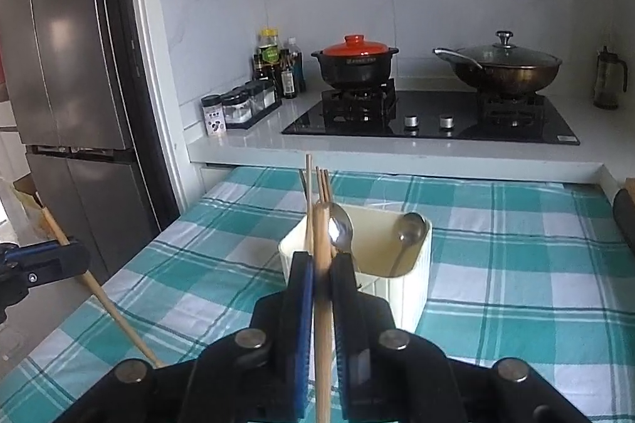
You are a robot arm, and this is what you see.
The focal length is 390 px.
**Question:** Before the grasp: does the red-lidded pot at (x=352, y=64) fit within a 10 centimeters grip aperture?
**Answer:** No

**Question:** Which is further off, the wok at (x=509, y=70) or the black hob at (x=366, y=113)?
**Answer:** The black hob

